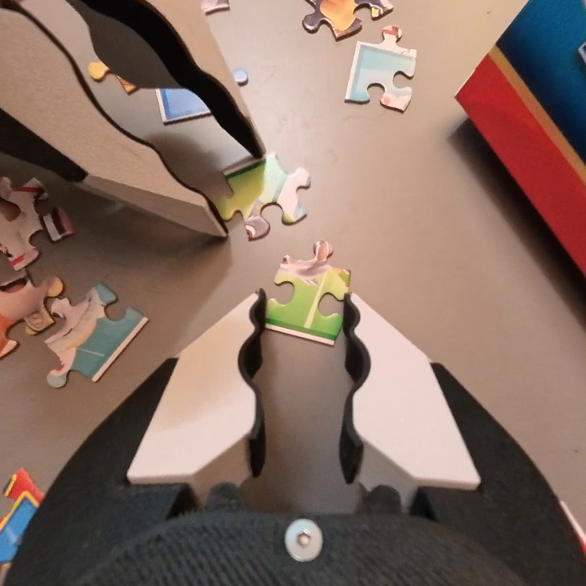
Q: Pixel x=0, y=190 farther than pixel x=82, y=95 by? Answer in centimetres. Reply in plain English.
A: The depth gap between pixel x=82, y=95 and the farther pixel x=0, y=190 is 7.1 centimetres.
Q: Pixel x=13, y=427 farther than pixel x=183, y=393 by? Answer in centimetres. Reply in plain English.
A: The depth gap between pixel x=183, y=393 and the farther pixel x=13, y=427 is 6.8 centimetres.
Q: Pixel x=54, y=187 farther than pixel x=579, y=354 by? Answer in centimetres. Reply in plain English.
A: The depth gap between pixel x=579, y=354 and the farther pixel x=54, y=187 is 3.3 centimetres.
